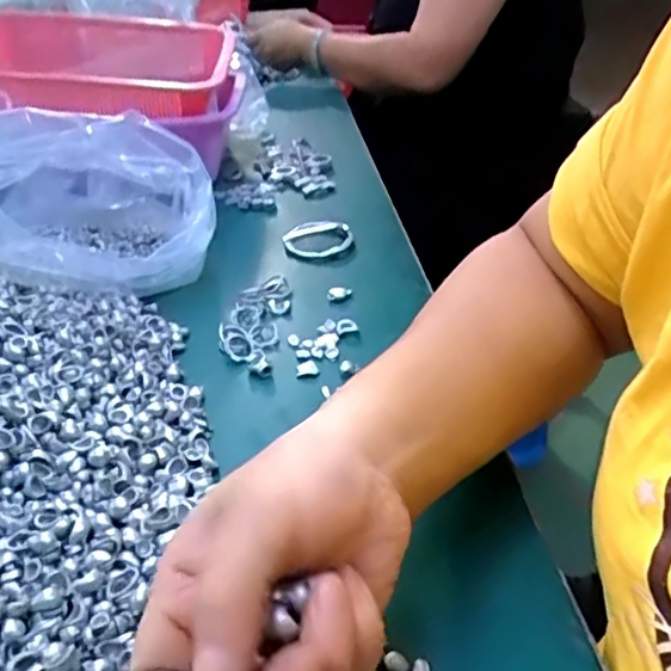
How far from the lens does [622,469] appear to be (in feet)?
0.835

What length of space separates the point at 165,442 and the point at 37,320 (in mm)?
127

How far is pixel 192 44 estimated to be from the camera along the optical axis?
75.0 centimetres

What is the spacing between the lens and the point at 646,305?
27.6cm

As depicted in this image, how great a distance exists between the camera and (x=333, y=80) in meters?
0.998

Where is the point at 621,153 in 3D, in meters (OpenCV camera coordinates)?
(0.116, -0.074, 0.285)

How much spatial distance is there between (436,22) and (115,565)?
2.718ft

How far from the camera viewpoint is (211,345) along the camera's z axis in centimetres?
47.8

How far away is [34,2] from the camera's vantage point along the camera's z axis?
3.329 ft

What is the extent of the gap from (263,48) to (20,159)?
0.537 metres

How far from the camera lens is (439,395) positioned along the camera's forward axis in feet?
0.963

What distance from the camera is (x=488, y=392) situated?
311 mm

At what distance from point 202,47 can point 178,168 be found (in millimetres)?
286

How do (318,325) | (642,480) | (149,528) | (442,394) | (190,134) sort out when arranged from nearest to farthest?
(642,480)
(442,394)
(149,528)
(318,325)
(190,134)

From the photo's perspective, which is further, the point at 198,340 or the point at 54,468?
the point at 198,340

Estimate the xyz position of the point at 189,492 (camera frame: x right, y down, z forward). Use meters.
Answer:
(-0.073, 0.078, 0.350)

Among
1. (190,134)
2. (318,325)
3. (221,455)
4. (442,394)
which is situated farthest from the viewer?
(190,134)

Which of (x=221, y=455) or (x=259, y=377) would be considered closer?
(x=221, y=455)

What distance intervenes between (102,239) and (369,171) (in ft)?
0.930

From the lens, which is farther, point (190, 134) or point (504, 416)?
point (190, 134)

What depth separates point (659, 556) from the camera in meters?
0.222

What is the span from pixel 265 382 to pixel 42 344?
13.5 cm

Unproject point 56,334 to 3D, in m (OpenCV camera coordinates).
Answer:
(-0.170, 0.000, 0.428)
